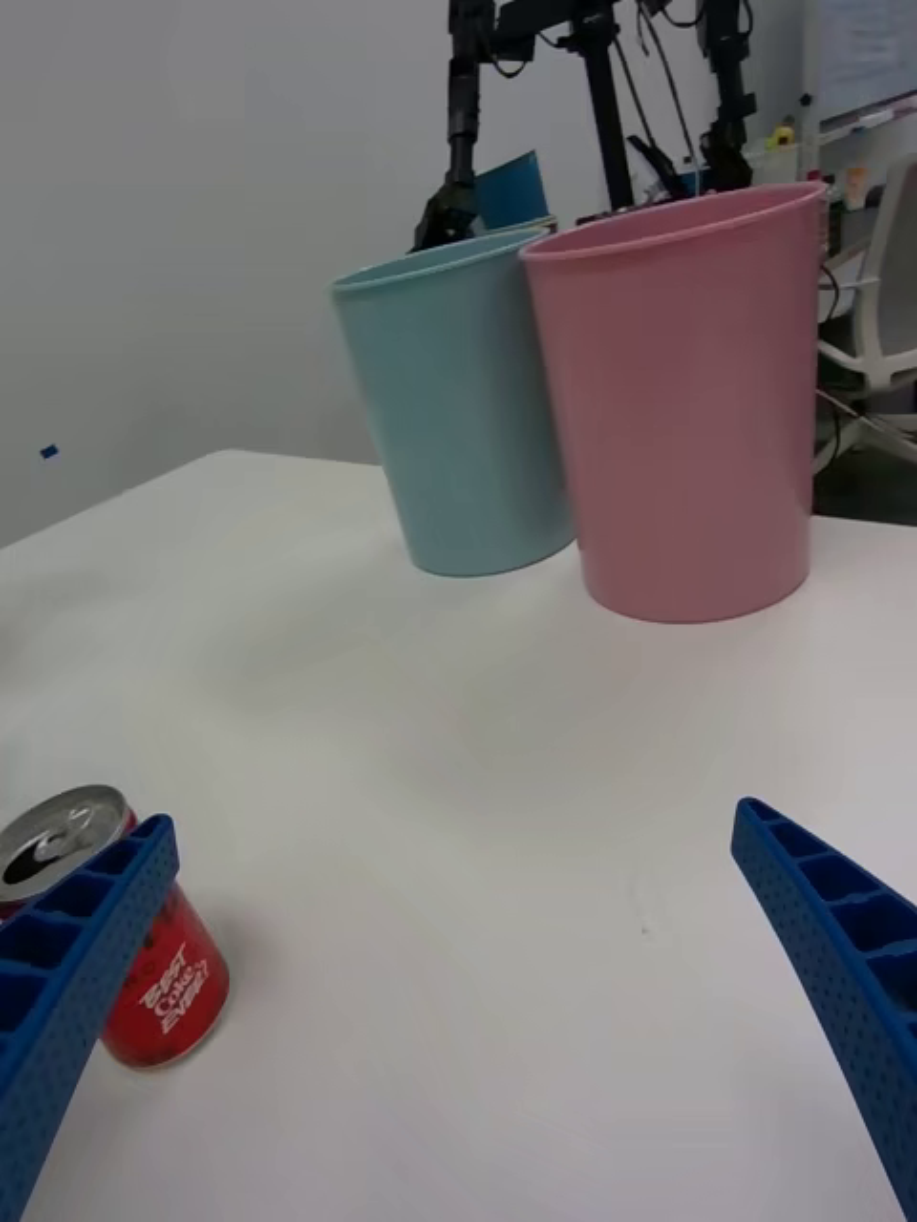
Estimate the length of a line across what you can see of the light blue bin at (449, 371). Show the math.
Actual size ≈ 26.5 cm
Opposite edges: (434, 250), (514, 567)
Size in pixels = sqrt((514 - 434)^2 + (567 - 250)^2) = 327 px
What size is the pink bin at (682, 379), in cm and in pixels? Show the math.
Actual size ≈ 26.5 cm
Opposite edges: (669, 205), (748, 612)
Size in pixels = sqrt((748 - 669)^2 + (612 - 205)^2) = 415 px
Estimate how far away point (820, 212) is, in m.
0.37
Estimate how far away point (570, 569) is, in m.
0.56
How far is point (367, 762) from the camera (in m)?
0.42
